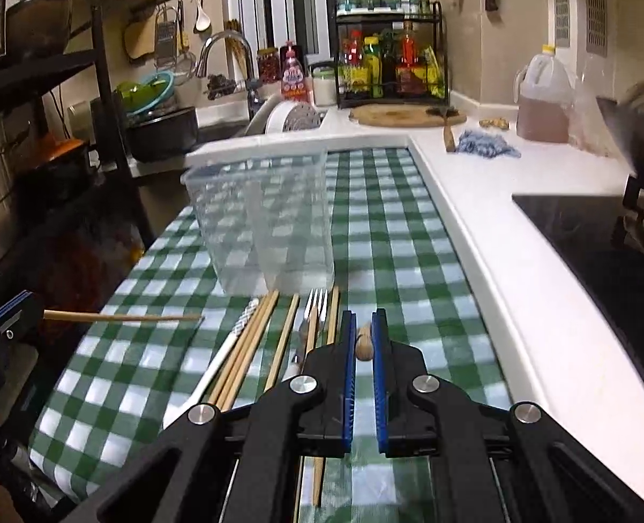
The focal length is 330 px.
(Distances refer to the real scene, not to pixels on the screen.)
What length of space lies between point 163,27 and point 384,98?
41.01 inches

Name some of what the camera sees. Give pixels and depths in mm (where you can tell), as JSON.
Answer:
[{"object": "white counter", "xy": [497, 234], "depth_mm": 337}, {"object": "fork", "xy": [316, 306], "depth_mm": 353}, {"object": "clear plastic container", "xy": [267, 223]}, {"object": "white spoon", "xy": [213, 368], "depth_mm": 298}]

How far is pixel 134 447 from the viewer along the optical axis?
22.9cm

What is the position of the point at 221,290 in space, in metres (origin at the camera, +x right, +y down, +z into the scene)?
(-0.128, 0.038, 0.404)

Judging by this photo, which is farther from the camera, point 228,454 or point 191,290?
point 191,290

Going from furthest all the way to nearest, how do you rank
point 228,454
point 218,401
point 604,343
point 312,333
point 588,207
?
point 588,207 → point 312,333 → point 218,401 → point 604,343 → point 228,454

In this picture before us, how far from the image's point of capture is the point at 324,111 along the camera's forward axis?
109.9cm

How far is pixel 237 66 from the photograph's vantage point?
3.997 ft

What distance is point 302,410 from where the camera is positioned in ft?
0.253

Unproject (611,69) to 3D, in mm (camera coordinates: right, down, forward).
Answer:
(744, -500, 493)

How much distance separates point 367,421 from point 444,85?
44.43 inches

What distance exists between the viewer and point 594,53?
486 millimetres

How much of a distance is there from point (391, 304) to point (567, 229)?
0.236 meters

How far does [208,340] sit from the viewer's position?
33.6 centimetres

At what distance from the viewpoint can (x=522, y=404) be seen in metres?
0.065

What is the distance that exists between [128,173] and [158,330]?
0.710 meters

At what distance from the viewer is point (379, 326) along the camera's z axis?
0.110 meters

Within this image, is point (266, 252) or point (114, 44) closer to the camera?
point (266, 252)
